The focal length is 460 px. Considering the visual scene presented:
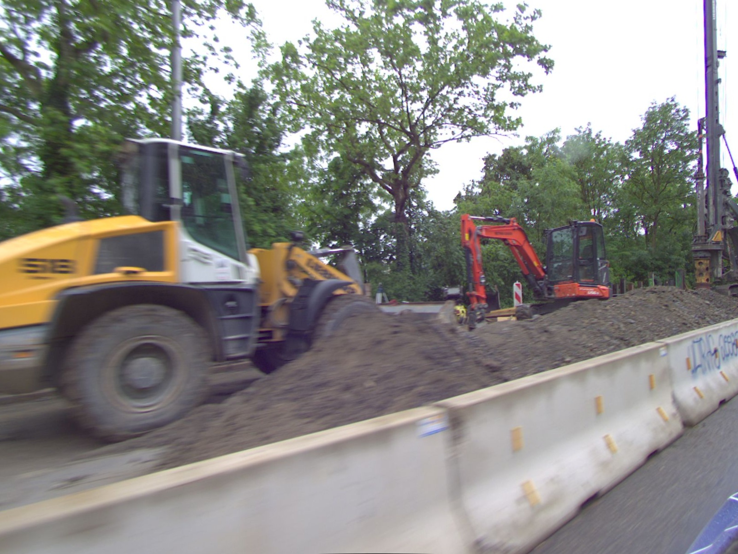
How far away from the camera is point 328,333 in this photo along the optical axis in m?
5.28

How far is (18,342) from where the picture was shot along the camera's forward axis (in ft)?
13.0

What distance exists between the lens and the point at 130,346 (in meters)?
4.44

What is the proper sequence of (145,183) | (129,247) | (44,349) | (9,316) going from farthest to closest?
(145,183)
(129,247)
(44,349)
(9,316)

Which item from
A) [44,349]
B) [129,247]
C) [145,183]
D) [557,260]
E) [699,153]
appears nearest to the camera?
[44,349]

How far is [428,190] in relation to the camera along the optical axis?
2391cm

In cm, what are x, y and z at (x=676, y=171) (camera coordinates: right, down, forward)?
(2256, -743, 3304)

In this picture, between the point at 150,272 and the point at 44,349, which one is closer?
the point at 44,349

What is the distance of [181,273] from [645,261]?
34.8m

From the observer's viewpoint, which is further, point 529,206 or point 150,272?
point 529,206

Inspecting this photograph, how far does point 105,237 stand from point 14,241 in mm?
749

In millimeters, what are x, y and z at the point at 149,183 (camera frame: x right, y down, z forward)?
(-2604, -1074, 5478)

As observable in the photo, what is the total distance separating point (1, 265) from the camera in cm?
420

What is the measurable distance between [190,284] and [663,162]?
39.5 metres

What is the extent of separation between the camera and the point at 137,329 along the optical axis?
4.43m

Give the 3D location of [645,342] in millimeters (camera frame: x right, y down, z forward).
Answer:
(3479, 799, 5711)

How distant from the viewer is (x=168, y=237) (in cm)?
514

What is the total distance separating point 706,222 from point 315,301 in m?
32.0

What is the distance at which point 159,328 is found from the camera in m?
4.60

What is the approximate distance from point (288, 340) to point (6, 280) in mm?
3022

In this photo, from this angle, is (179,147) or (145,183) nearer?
(179,147)

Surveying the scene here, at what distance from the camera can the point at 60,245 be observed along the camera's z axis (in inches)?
176

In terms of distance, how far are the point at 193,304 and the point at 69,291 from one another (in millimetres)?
1238
